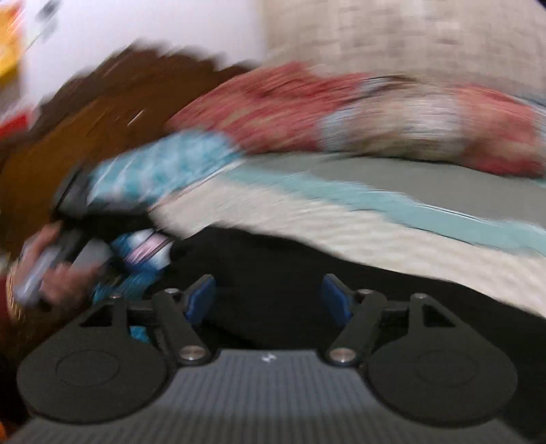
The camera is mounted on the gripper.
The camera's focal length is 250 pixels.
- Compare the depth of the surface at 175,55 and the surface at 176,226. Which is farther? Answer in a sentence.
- It's the surface at 175,55.
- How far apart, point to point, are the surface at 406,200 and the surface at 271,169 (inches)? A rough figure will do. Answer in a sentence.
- That's roughly 16 in.
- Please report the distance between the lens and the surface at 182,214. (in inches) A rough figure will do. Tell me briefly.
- Looks like 23 in.
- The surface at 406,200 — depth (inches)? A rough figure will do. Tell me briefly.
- 17 in.
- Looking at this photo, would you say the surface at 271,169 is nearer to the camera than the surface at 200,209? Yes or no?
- No
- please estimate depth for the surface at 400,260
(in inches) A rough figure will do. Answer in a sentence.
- It's 12 in away.
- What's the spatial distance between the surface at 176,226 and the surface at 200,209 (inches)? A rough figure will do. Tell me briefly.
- Approximately 3 in.
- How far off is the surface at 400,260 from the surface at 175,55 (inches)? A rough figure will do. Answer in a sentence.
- It's about 48 in.
